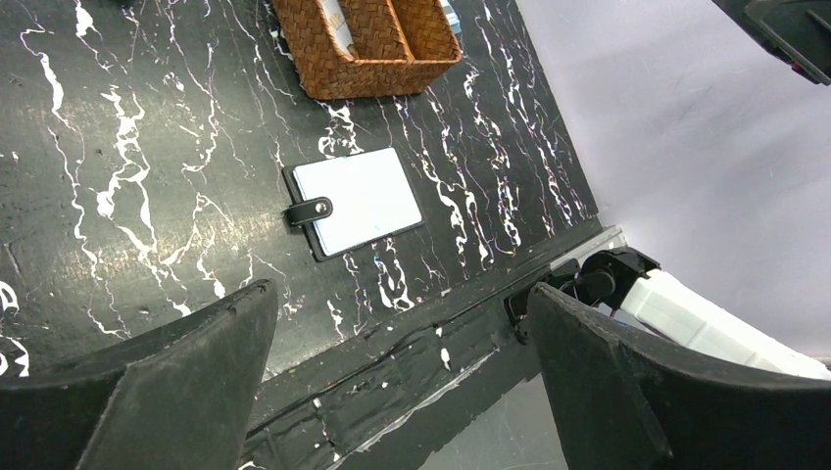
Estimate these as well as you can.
tool tip to the wicker basket located at (338, 70) along axis: 12.8 inches
the wicker basket located at (338, 70) lateral side: left
